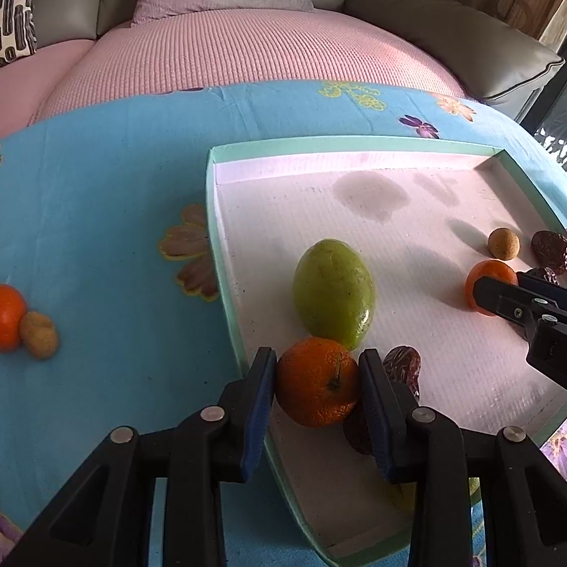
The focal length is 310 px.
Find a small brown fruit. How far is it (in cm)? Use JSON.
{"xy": [504, 244], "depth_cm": 20.0}
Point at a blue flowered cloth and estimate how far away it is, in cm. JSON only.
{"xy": [84, 210], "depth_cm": 16.7}
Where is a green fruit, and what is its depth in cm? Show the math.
Position in the image: (332, 289)
Opposite edges: (294, 275), (374, 307)
Apparent span = √((374 - 294)² + (307 - 275)²) = 86 px
True span ≈ 3.9 cm
Distance = focal length · true span / apparent span = 310 · 3.9 / 86 = 14.1 cm
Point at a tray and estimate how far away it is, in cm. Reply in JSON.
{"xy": [418, 208], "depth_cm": 22.3}
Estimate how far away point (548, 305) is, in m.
0.11
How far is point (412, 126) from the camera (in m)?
0.29
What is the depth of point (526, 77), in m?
0.43
